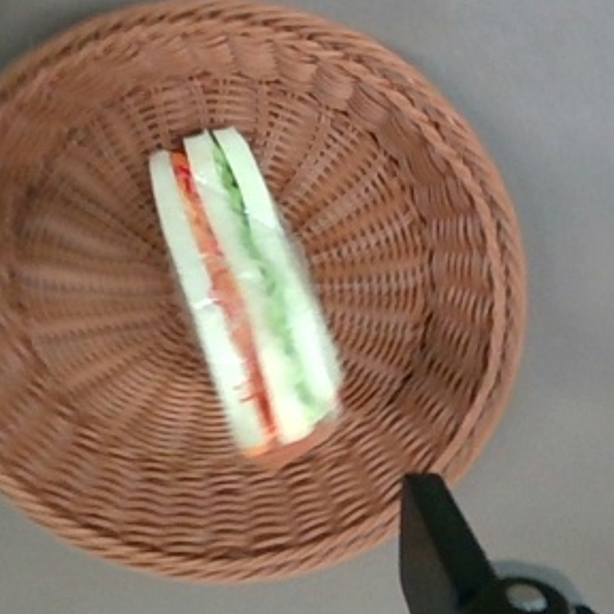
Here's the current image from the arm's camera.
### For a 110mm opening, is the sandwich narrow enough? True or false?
True

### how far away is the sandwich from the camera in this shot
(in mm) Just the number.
354

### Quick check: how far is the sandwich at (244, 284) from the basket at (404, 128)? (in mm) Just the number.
105

